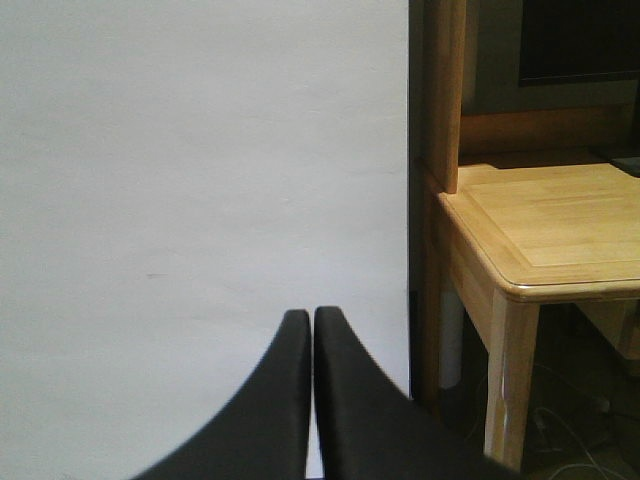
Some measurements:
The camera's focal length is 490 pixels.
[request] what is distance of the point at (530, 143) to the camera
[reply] Roughly 1.028 meters from the viewpoint.
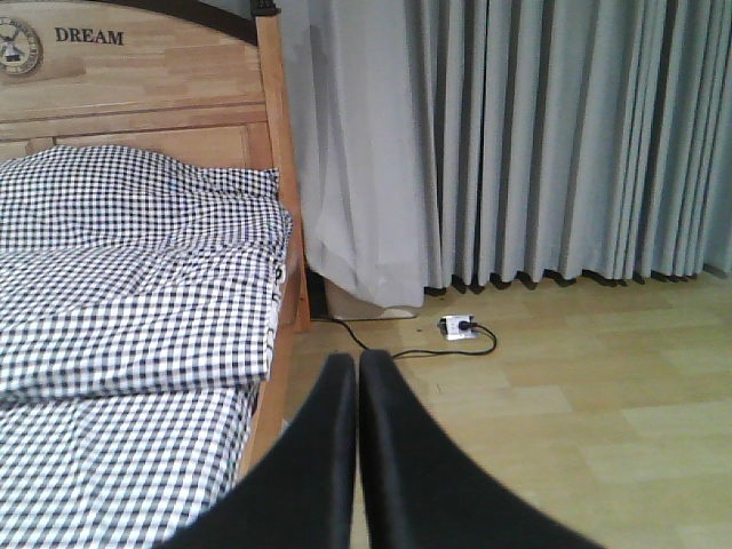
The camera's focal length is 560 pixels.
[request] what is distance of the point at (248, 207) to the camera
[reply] Roughly 1.591 meters from the viewpoint.
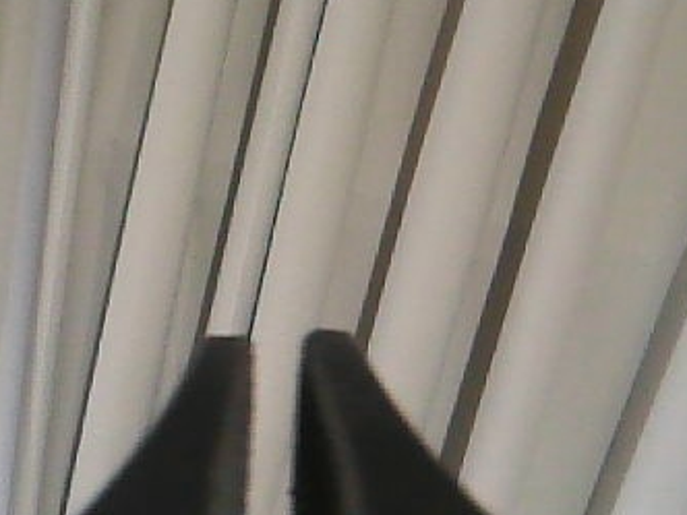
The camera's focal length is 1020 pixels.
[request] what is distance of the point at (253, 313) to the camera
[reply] Roughly 0.939 meters from the viewpoint.
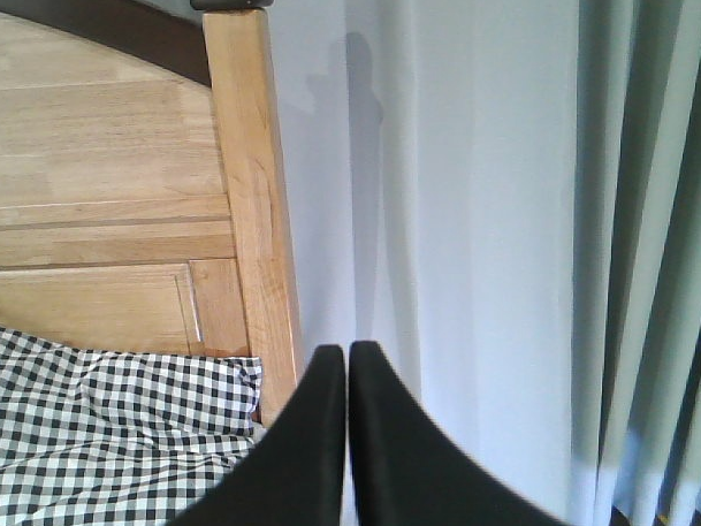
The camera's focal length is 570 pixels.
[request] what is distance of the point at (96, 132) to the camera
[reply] Roughly 0.683 meters from the viewpoint.
